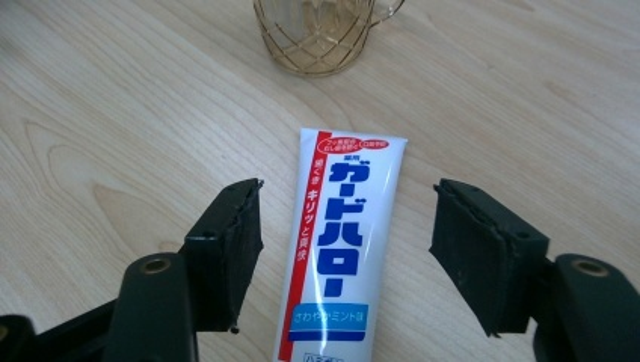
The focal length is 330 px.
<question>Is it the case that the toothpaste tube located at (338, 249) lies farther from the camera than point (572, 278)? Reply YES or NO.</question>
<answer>YES</answer>
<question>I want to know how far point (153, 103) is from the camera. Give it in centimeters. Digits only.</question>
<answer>21.2</answer>
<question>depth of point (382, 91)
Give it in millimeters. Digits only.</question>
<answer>210</answer>
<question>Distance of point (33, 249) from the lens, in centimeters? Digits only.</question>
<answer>17.9</answer>
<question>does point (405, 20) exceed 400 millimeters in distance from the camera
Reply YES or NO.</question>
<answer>NO</answer>
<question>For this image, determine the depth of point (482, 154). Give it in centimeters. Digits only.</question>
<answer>19.3</answer>
